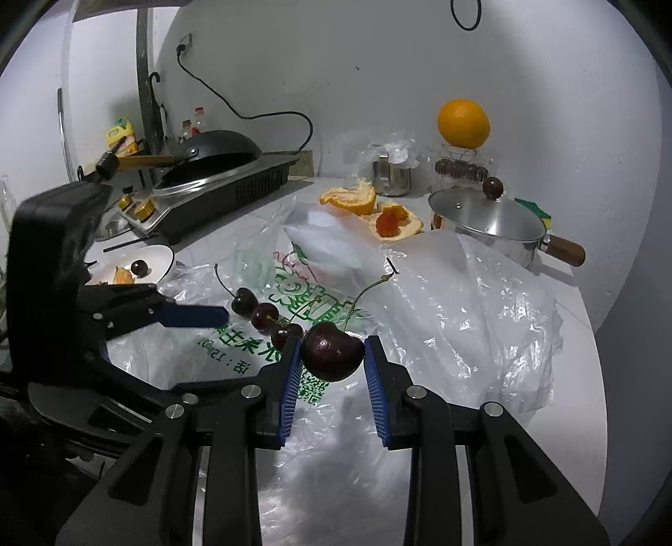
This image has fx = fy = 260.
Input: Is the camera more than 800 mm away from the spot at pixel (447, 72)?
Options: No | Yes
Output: No
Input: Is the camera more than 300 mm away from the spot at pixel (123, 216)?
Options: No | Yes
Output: Yes
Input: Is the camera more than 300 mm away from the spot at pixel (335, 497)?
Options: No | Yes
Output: No
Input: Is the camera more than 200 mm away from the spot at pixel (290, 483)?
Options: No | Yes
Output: No
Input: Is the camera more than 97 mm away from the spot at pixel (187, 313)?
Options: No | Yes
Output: Yes
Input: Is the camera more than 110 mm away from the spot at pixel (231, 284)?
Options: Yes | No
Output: Yes
